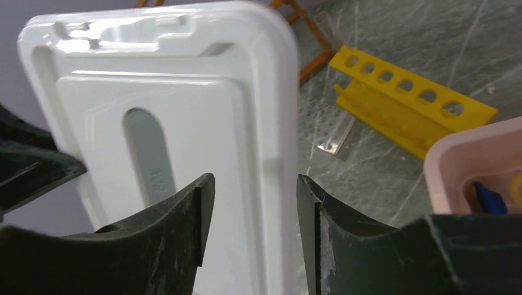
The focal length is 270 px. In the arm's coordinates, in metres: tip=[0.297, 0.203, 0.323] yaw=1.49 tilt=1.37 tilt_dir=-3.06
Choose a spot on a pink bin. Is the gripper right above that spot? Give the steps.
Pink bin: at (475, 155)
Where the gripper would land: (278, 188)
Offset right in the image ≈ 0.103 m
Offset up in the image ≈ 0.052 m
Image right, in the arm's axes = (cos(yaw), sin(yaw)) = (cos(1.49), sin(1.49)) = (0.081, 0.997)
Image up, in the arm's axes = (-sin(yaw), cos(yaw)) = (-0.997, 0.081)
Move = offset right × image right + offset up × image up = 0.103 × (0.081, 0.997) + 0.052 × (-0.997, 0.081) = (-0.044, 0.107) m
Goal = tip + move = (0.297, 0.203) + (-0.044, 0.107) = (0.253, 0.310) m
Distance to move = √((-0.044)² + 0.107²) = 0.116 m
Lined up (within 0.02 m)? 0.116 ≥ 0.02, so no
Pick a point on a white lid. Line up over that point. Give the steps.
White lid: at (181, 70)
Where the gripper would land: (278, 188)
Offset right in the image ≈ -0.027 m
Offset up in the image ≈ 0.066 m
Image right, in the arm's axes = (cos(yaw), sin(yaw)) = (cos(1.49), sin(1.49)) = (0.081, 0.997)
Image up, in the arm's axes = (-sin(yaw), cos(yaw)) = (-0.997, 0.081)
Move = offset right × image right + offset up × image up = -0.027 × (0.081, 0.997) + 0.066 × (-0.997, 0.081) = (-0.068, -0.022) m
Goal = tip + move = (0.297, 0.203) + (-0.068, -0.022) = (0.229, 0.181) m
Distance to move = √((-0.068)² + (-0.022)²) = 0.071 m
Lined up already (within 0.02 m)? 0.071 ≥ 0.02, so no
